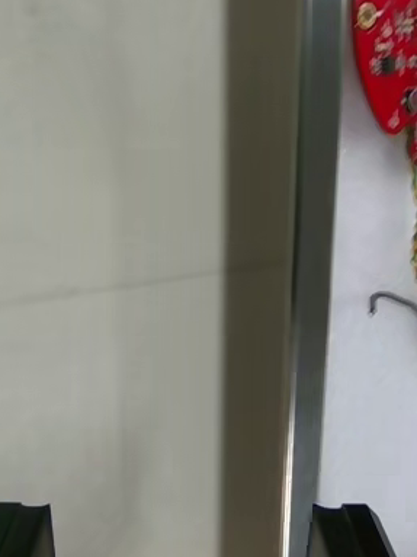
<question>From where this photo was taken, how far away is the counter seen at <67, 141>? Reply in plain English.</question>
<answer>Its depth is about 146 mm.</answer>
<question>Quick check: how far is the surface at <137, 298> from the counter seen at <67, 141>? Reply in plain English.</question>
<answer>I get 50 mm.</answer>
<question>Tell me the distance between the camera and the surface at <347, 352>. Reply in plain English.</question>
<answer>Approximately 210 mm.</answer>
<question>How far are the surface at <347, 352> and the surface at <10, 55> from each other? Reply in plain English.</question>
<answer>That's roughly 147 mm.</answer>
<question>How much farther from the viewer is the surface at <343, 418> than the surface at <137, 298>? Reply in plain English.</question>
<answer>Approximately 51 mm.</answer>
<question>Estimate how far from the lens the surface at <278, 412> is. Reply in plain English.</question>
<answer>It's 205 mm away.</answer>
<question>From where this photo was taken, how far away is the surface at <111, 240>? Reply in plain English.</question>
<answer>160 mm from the camera.</answer>
